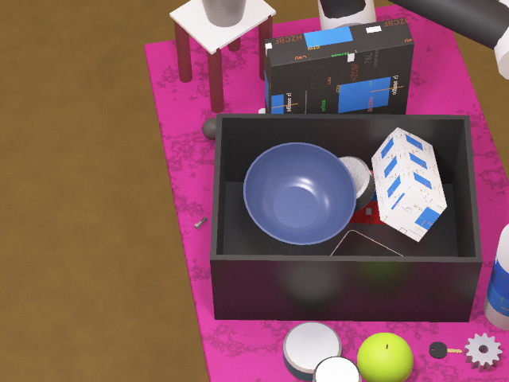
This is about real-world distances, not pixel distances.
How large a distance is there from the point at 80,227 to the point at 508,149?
1062 millimetres

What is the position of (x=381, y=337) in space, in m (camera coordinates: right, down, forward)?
(0.181, 0.209, 1.927)

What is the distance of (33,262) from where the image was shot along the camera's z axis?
3160 millimetres

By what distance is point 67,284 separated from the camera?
10.251ft

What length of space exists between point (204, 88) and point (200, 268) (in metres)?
0.36

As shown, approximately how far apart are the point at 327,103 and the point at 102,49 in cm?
159.0

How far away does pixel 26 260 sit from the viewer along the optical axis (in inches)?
124.54

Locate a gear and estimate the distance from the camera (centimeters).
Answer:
[483, 347], 197.9 centimeters

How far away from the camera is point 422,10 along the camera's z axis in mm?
2031

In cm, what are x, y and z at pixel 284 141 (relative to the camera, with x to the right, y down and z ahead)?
(4.6, -7.6, 207.8)

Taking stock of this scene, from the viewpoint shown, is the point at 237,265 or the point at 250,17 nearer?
the point at 237,265

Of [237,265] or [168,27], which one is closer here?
[237,265]

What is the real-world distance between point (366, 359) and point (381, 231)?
265 mm

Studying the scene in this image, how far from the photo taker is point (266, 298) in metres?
1.97

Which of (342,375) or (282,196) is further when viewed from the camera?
(282,196)

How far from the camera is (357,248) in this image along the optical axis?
208.4 centimetres

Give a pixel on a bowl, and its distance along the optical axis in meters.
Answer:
(299, 193), 2.001 meters

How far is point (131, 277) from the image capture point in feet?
10.28

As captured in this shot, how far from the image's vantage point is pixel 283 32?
2.35 meters
